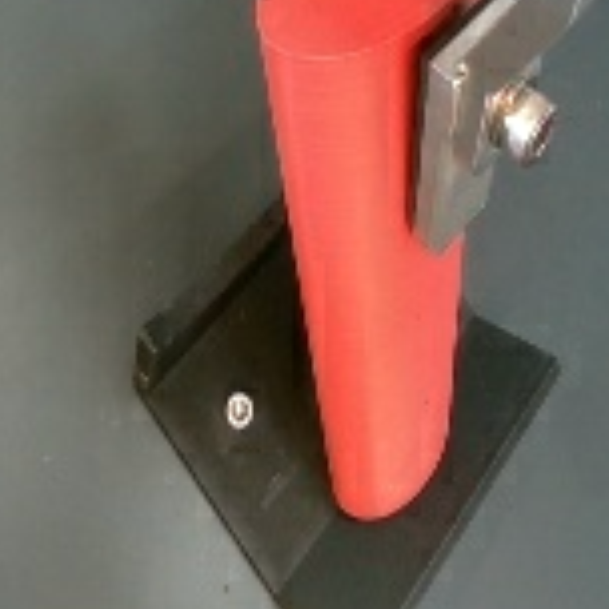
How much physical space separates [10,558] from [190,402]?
2.67 inches

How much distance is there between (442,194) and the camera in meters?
0.122

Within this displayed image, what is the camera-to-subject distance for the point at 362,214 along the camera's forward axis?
0.442ft

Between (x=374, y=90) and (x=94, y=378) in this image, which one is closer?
(x=374, y=90)

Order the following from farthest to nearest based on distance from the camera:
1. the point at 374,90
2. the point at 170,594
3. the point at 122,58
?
the point at 122,58, the point at 170,594, the point at 374,90

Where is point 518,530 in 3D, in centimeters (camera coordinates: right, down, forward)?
(9.1, 7.2, 26.3)

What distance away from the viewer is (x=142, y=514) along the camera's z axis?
225 millimetres

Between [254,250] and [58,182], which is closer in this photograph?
[254,250]

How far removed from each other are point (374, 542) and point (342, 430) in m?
0.047

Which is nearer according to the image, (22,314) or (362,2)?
(362,2)

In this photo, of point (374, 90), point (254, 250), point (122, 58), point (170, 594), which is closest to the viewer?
point (374, 90)

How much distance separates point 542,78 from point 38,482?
26.7 cm

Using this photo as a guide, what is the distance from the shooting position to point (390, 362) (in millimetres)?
169

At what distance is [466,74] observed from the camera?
105mm

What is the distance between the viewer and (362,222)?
0.447 ft

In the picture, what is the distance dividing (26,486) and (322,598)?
10.4 cm

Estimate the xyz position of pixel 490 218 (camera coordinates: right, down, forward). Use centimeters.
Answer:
(8.7, -3.0, 28.6)

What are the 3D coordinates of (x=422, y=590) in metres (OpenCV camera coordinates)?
(0.040, 0.072, 0.211)

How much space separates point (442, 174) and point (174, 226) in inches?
5.84

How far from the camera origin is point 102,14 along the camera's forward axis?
0.827ft

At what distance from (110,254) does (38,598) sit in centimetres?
9.1

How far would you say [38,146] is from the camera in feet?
0.777

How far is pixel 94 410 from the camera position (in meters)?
0.227
